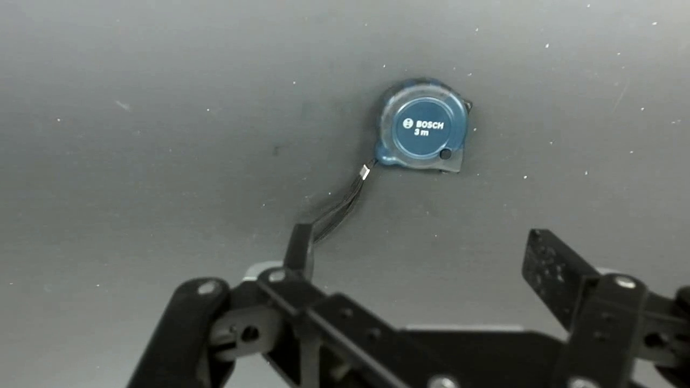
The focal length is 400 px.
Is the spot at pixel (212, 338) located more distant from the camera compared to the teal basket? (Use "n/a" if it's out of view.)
n/a
i need the depth for the spot at pixel (398, 268)
Report lengths in cm.
The z-distance from the camera to the spot at pixel (398, 268) is 34.0 cm.
Let me know the depth of the spot at pixel (128, 229). Report lengths in cm.
The distance between the lens and the spot at pixel (128, 229) is 33.4 cm.
what depth is the tape at
Report lengths in cm. (Use "n/a" if it's out of view.)
The photo places the tape at a depth of 26.2 cm.
